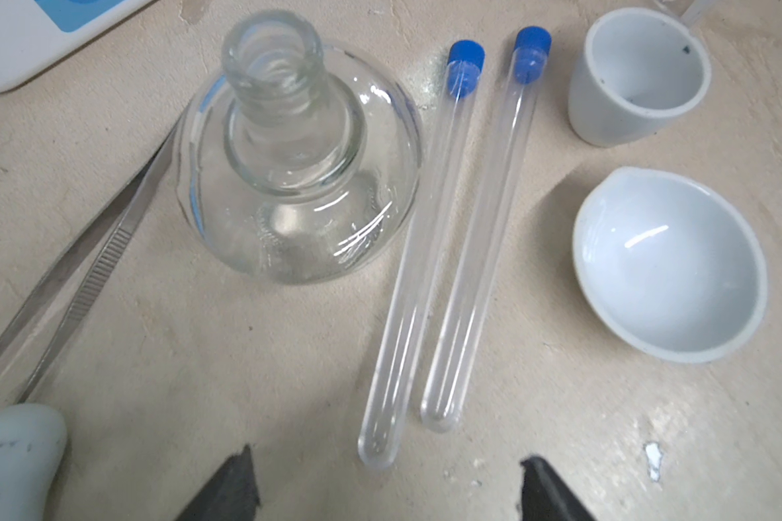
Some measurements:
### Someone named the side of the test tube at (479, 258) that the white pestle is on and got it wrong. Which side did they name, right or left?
right

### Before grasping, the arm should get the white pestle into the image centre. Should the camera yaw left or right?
left

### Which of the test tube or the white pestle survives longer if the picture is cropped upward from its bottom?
the test tube

